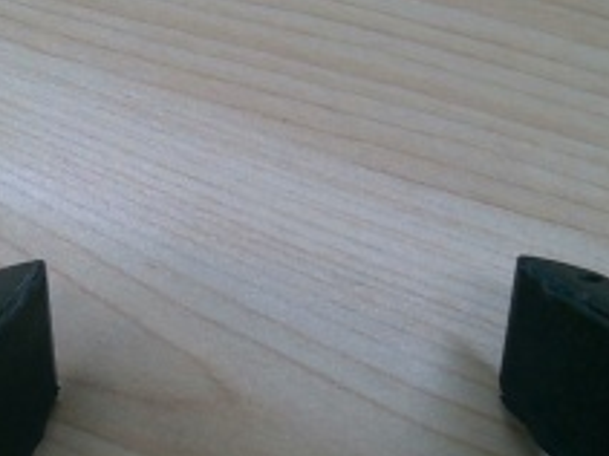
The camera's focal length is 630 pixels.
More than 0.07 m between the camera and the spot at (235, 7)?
yes
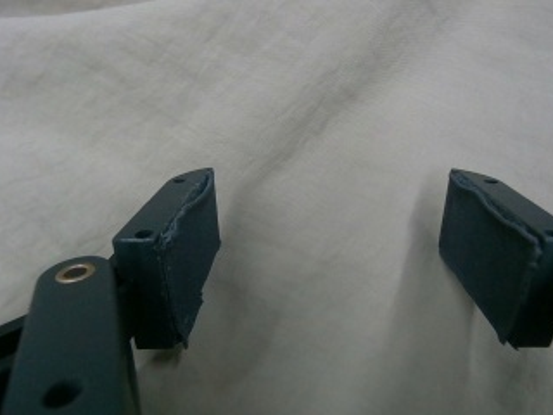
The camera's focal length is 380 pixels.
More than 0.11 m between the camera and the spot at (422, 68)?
yes
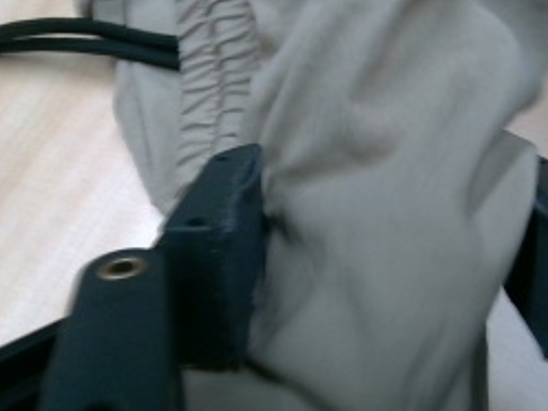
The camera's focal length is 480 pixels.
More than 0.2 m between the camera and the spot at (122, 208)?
no
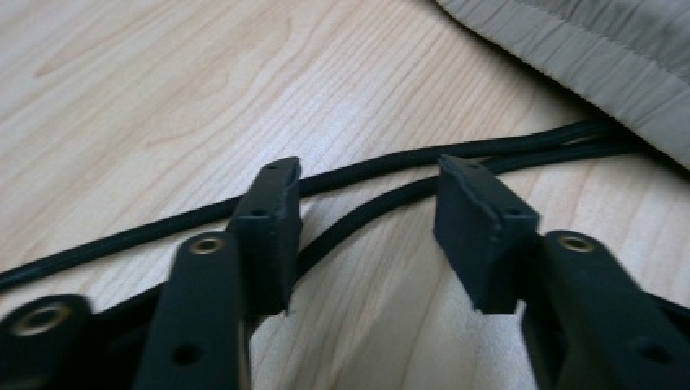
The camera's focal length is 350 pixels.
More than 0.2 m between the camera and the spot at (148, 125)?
no
